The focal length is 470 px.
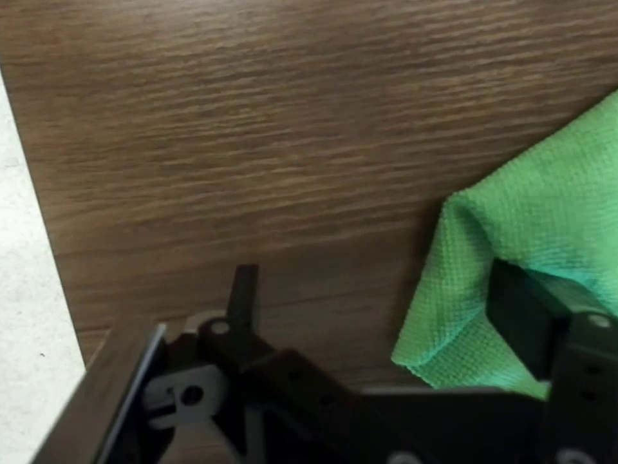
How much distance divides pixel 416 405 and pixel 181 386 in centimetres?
5.2

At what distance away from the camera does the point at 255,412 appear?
10.3 centimetres

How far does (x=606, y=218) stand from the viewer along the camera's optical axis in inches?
6.02

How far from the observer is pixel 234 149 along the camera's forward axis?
167 mm

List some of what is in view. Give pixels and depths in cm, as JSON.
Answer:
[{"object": "towel", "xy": [447, 289], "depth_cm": 16.0}]

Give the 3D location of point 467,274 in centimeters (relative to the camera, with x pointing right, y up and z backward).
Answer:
(5.3, -1.4, -15.8)

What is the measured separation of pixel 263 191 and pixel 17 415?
1145 mm

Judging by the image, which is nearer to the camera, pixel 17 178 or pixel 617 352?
pixel 617 352

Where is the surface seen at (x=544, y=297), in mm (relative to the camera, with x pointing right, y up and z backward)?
(68, -19, -138)

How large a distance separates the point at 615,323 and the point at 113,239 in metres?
0.162

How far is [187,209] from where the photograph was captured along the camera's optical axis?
0.172m

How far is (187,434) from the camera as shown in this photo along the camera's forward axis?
0.199 m

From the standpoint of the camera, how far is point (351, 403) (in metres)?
0.087

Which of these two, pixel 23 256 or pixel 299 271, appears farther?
pixel 23 256

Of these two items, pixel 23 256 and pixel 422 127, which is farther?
pixel 23 256

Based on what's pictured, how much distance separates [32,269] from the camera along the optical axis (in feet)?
3.042

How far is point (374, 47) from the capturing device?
0.159m

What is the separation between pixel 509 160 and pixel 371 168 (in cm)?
5.0
